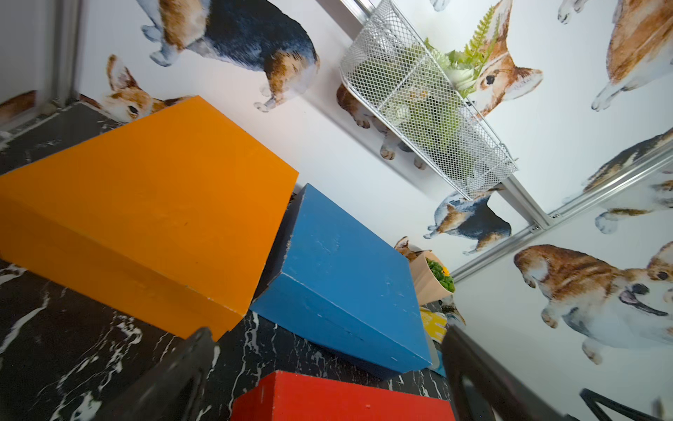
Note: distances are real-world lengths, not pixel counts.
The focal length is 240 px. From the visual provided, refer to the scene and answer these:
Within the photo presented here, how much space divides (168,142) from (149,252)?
17.3cm

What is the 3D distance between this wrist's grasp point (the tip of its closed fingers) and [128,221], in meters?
0.27

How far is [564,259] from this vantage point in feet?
2.31

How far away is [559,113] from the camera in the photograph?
546mm

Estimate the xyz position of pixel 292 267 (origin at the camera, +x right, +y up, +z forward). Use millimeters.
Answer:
(-56, -85, 350)

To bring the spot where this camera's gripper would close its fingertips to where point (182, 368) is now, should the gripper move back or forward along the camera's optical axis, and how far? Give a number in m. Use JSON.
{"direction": "back", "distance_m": 0.023}

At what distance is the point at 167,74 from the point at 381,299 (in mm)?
568

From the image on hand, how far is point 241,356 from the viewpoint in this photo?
0.35m

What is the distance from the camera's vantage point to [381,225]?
74.4 centimetres

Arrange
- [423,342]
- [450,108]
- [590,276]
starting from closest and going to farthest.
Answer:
1. [450,108]
2. [423,342]
3. [590,276]

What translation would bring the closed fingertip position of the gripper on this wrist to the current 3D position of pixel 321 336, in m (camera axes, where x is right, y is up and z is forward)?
(-0.014, -0.166, 0.321)

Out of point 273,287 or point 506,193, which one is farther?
point 506,193

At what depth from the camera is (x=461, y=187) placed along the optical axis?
1.621ft

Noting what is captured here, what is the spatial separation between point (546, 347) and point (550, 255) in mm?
252

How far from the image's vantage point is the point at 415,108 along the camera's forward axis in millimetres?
372

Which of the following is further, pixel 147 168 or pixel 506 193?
pixel 506 193

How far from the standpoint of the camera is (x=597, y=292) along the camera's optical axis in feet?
2.06

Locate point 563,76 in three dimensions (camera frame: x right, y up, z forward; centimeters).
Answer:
(49.5, 25.7, 49.7)

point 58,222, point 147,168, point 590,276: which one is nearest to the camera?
point 58,222

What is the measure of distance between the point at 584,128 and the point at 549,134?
3.34 inches

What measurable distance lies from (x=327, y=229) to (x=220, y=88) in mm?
339

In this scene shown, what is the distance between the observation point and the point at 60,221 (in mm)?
212

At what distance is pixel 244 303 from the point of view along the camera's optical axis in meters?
0.28

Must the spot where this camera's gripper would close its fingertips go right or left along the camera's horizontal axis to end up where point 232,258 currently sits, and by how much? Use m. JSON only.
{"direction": "left", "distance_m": 0.124}

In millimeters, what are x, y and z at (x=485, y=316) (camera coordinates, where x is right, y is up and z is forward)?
(528, -349, 793)

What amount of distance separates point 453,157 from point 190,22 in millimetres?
514

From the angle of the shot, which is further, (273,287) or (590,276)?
(590,276)
